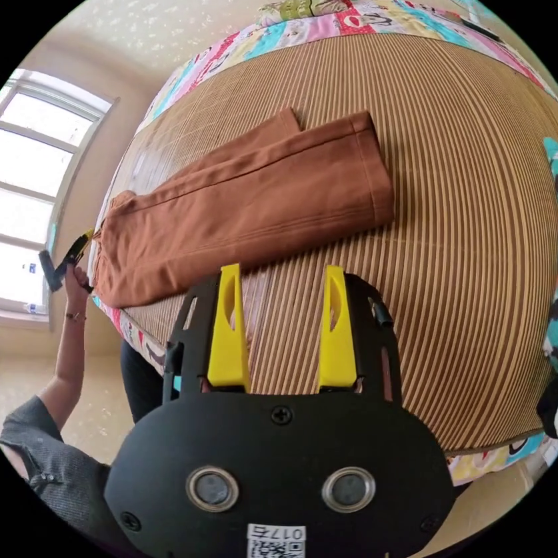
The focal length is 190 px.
<question>How distant is the spot at [259, 145] from the spot at [315, 411] in cm?</question>
<answer>32.1</answer>
<question>How distant is the spot at [324, 106] from the spot at [236, 140] in cm?</question>
<answer>16.2</answer>
<question>How distant is the spot at [164, 417] from the spot at [420, 135] in cm?</question>
<answer>34.5</answer>
<question>Range to the spot at [315, 411] in cm?</question>
<answer>4.6</answer>
<question>Under 12 cm from the camera, the spot at [324, 106]?</question>
<answer>Nope</answer>
<question>The spot at [259, 145] is how far from the camera in cm?</question>
<answer>24.8</answer>
<question>what depth is the spot at [446, 276] at
In cm, please.</question>
<answer>15.2</answer>
<question>From where the camera stands, is the spot at [164, 417] or the spot at [420, 135] closer?</question>
<answer>spot at [164, 417]</answer>
